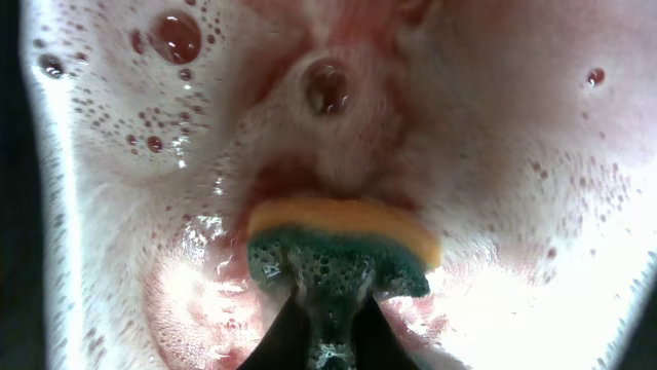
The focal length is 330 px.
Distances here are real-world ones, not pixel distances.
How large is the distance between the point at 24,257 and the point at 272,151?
0.276ft

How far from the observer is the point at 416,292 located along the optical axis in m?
0.091

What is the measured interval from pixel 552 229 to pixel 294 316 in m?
0.075

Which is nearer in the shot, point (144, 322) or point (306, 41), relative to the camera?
point (306, 41)

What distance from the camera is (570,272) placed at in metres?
0.097

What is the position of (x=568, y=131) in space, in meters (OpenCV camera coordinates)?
(0.062, -0.014, 0.086)

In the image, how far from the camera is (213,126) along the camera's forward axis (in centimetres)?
8.9

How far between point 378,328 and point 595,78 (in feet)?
0.266

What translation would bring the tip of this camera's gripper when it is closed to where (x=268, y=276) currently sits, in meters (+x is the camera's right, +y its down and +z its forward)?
(-0.016, -0.009, -0.005)

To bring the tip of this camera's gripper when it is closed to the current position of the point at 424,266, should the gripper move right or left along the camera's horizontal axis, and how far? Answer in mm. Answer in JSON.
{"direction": "right", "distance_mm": 27}

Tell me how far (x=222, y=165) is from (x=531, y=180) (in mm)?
84

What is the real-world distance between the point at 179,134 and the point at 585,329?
5.25 inches

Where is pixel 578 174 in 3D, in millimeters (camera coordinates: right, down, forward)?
(67, -3, 89)

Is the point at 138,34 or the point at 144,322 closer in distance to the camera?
the point at 138,34

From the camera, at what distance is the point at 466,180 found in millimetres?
89

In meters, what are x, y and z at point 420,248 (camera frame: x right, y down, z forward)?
(0.025, 0.017, 0.092)

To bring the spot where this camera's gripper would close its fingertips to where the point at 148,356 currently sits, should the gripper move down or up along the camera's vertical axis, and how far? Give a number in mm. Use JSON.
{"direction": "down", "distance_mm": 23}

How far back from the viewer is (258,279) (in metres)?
0.093

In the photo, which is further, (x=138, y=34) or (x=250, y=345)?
(x=250, y=345)

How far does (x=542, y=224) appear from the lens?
0.303 ft

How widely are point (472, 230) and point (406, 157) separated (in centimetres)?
2.9

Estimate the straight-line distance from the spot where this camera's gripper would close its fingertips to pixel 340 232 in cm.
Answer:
2.4

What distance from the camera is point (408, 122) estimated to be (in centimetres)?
8.6

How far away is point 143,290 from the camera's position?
0.339ft

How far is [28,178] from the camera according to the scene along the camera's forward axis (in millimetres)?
94
